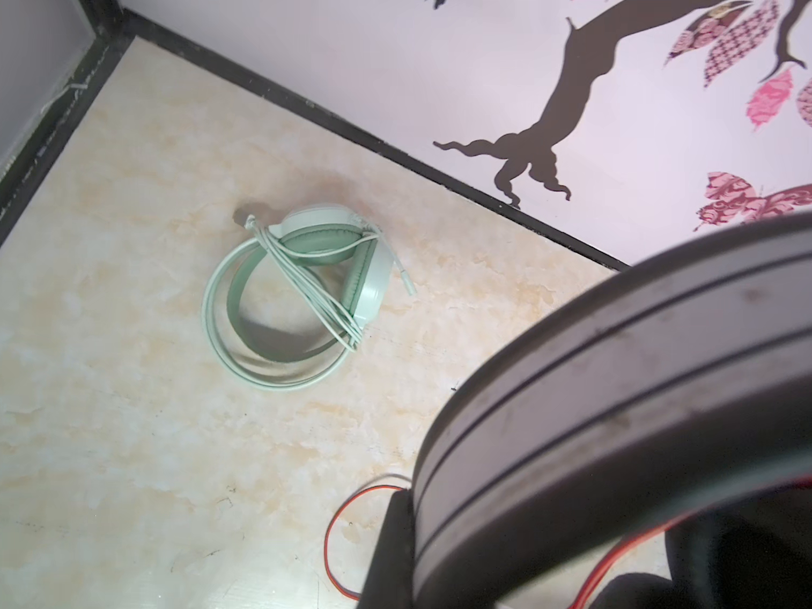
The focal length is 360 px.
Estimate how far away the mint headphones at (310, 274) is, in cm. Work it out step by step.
Actual size ≈ 22.9 cm
Opposite edges: (221, 362), (366, 221)
Size in the image = √((366 - 221)² + (362 - 221)²) = 202 px
Distance from the camera = focal length · actual size / size in the image = 360 · 22.9 / 202 = 40.8 cm
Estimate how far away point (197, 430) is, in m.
0.399
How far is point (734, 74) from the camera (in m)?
0.400
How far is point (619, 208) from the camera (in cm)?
62.8
